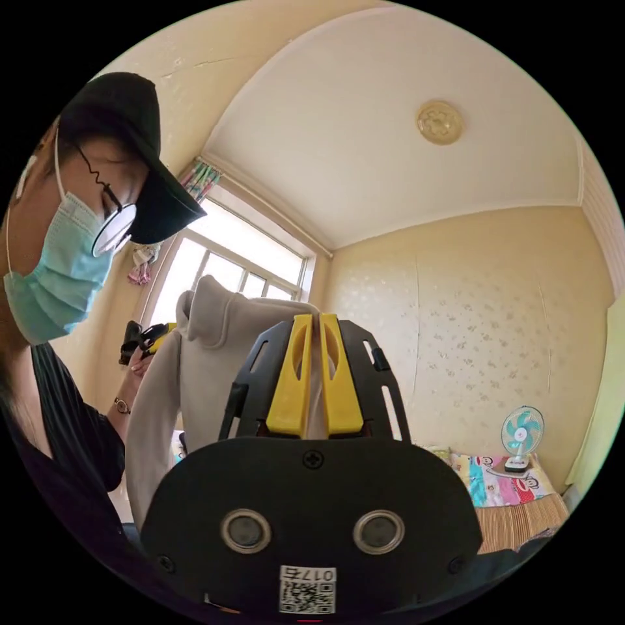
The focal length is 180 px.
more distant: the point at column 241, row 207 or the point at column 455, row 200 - The point at column 241, row 207.
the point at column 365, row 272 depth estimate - 240 cm.
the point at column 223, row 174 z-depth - 178 cm.
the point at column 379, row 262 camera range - 229 cm.
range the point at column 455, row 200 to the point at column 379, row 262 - 129 cm.
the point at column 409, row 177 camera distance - 148 cm.
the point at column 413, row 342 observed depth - 168 cm.
